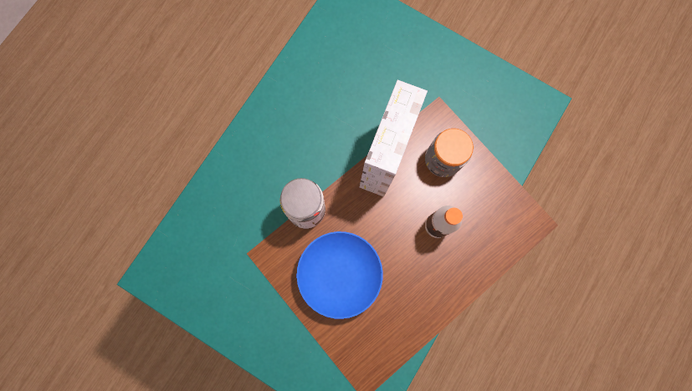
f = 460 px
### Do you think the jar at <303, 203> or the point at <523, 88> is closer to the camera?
the jar at <303, 203>

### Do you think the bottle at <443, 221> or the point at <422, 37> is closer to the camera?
the bottle at <443, 221>

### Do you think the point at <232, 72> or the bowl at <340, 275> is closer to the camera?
the bowl at <340, 275>

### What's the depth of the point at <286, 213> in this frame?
around 84.5 cm

